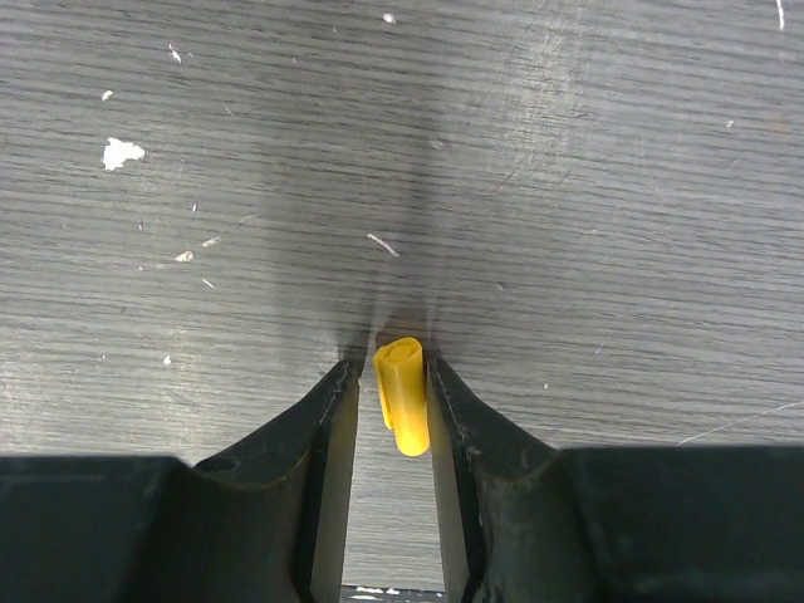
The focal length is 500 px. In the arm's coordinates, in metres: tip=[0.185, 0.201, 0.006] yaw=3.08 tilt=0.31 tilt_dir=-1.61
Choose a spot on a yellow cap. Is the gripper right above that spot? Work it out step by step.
Yellow cap: pixel (400, 358)
Spot straight below the gripper: (388, 366)
Gap right in the image ≈ 0.003 m
Gap up in the image ≈ 0.008 m
Image right, in the arm's axes = (cos(yaw), sin(yaw)) = (cos(3.08), sin(3.08)) = (-0.998, 0.062)
Image up, in the arm's axes = (-sin(yaw), cos(yaw)) = (-0.062, -0.998)
Move = gap right · image right + gap up · image up = 0.003 · (-0.998, 0.062) + 0.008 · (-0.062, -0.998) = (-0.003, -0.008) m
Goal = tip + move = (0.185, 0.201) + (-0.003, -0.008) = (0.182, 0.193) m
Distance to move = √((-0.003)² + (-0.008)²) = 0.009 m
Lined up (within 0.02 m)? 0.009 < 0.02, so yes
